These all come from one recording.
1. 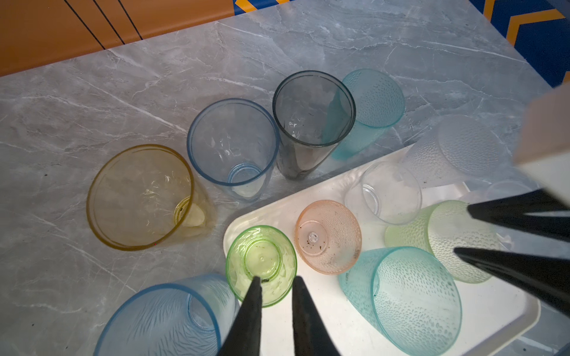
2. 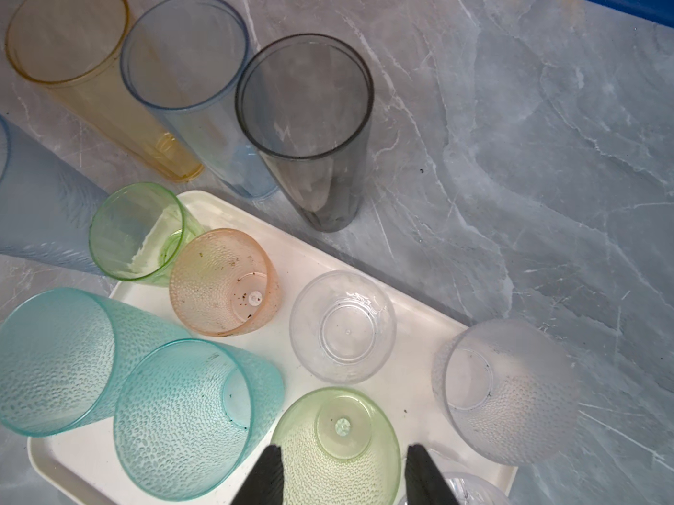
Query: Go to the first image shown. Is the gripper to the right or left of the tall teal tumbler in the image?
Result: Left
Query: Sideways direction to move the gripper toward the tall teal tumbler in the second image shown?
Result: Left
